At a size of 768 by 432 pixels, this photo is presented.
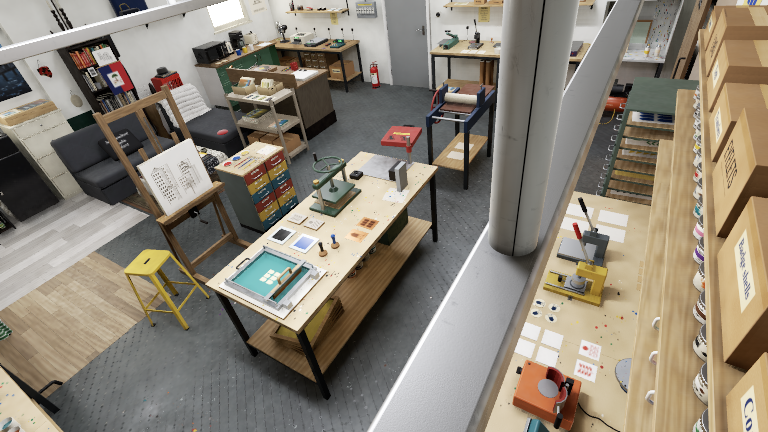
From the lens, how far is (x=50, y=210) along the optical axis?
525.7cm

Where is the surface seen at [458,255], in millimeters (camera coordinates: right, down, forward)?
(715, 379, 3693)

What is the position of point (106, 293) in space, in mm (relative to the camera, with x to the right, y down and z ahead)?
(-2768, 773, 3841)

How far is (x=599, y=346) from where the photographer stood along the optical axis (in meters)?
1.891

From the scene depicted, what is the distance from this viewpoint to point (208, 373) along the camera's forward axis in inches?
118.22

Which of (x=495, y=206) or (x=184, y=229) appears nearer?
(x=495, y=206)

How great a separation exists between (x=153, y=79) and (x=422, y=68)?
4538 mm

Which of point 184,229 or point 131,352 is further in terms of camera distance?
point 184,229

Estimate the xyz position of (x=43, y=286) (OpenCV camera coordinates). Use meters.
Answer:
(-3.568, 0.739, 4.035)

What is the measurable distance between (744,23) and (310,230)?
8.174ft

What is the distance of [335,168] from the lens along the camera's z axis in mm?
2847

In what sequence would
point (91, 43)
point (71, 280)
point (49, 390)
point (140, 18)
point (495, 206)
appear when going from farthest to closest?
point (91, 43) > point (71, 280) > point (49, 390) > point (140, 18) > point (495, 206)

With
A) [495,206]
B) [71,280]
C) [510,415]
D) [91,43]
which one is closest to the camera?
[495,206]

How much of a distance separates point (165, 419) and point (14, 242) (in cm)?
376.8

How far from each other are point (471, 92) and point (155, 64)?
5290 millimetres

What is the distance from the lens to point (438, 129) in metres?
5.822

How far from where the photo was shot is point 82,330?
3496 millimetres

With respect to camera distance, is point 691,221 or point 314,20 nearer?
point 691,221

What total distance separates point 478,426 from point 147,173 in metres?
3.557

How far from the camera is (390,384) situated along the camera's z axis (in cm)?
276.2

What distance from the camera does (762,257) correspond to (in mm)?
585

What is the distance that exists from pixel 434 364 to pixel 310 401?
2.874 metres

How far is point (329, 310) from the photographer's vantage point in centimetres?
292.3
